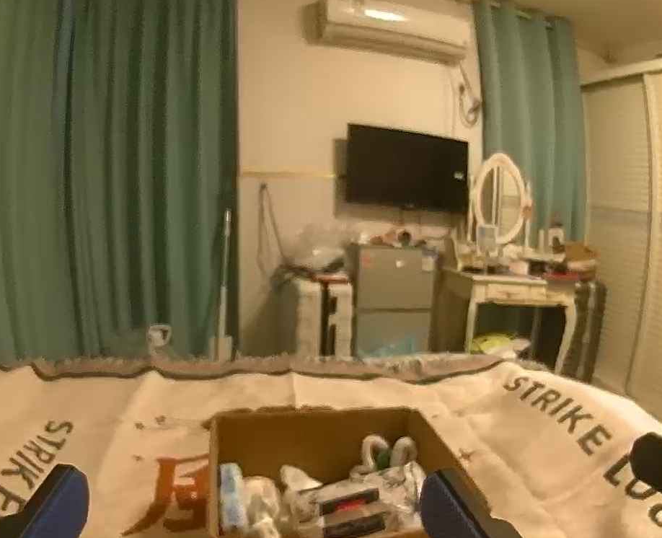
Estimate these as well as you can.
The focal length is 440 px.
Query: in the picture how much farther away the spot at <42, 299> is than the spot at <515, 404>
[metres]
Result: about 1.10 meters
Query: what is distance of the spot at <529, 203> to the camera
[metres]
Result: about 2.53 meters
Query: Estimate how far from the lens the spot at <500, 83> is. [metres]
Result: about 2.47 meters
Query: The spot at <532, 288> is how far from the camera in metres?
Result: about 2.22 meters
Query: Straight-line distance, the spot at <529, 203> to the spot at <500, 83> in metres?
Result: about 0.76 meters
